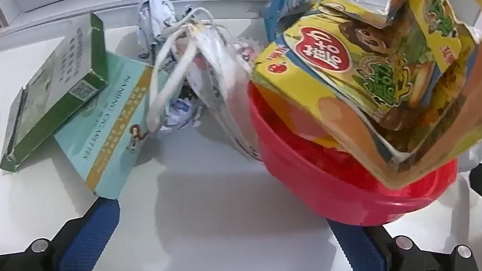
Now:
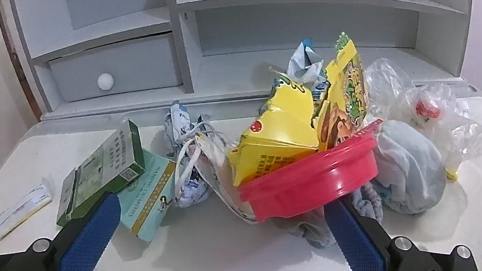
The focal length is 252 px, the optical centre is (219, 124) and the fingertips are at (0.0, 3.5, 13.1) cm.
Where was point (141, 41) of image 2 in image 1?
out of view
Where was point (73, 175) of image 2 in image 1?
[19, 99]
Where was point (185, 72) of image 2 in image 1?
out of view
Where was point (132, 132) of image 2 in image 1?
[93, 27]
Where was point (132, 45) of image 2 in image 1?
out of view
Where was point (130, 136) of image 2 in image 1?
[90, 33]
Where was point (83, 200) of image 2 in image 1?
[25, 133]
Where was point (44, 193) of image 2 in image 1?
out of view
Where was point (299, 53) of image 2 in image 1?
out of view
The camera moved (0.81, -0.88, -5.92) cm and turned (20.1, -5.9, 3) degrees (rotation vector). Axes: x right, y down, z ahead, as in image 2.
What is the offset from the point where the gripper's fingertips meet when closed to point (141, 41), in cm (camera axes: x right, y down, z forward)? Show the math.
Same point in image 1: out of view, so can't triangulate
Depth by eye ≈ 31.0 cm
Right of the camera ≈ -10.4 cm
Down from the camera ≈ -10.9 cm
From the fingertips = (right, down, depth) - fingertips = (-10.4, -10.9, 31.0) - (0.0, 3.5, 13.1) = (-10.4, -14.4, 17.9) cm
Is that point where the fingertips would close? no
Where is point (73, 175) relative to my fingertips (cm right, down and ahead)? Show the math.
Same point in image 1: (19, 99)
Lens distortion: too large to triangulate
Depth by eye ≈ 20.6 cm
Right of the camera ≈ -13.8 cm
Down from the camera ≈ 4.9 cm
From the fingertips = (right, down, depth) - fingertips = (-13.8, 4.9, 20.6) - (0.0, 3.5, 13.1) = (-13.8, 1.4, 7.5) cm
Is that point where the fingertips would close? no
